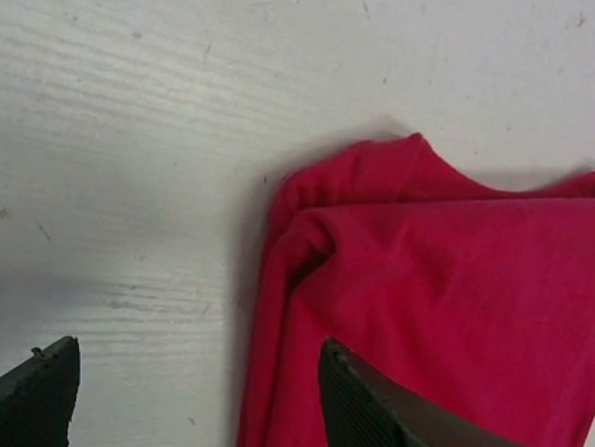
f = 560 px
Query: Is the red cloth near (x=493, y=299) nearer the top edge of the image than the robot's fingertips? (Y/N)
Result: Y
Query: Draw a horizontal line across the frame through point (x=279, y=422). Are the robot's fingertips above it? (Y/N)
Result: Y
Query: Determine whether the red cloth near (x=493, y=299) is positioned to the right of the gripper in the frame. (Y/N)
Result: Y
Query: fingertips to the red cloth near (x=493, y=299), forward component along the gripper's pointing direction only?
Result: 67 mm
